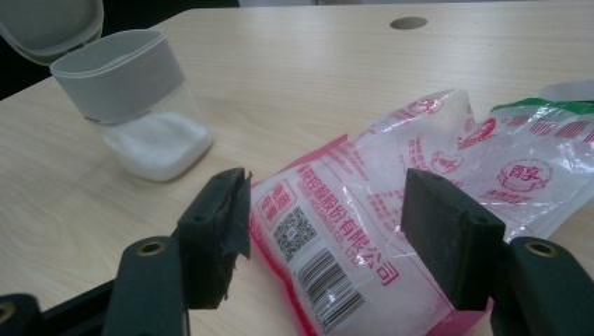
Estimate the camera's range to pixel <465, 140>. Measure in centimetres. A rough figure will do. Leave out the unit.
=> 19
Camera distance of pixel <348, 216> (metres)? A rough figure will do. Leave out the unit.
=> 0.14
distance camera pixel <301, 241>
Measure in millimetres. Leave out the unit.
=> 142
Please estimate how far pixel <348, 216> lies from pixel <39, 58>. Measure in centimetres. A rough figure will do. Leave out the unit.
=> 25
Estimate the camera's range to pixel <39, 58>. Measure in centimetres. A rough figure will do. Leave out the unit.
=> 22
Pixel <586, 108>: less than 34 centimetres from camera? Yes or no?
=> Yes.
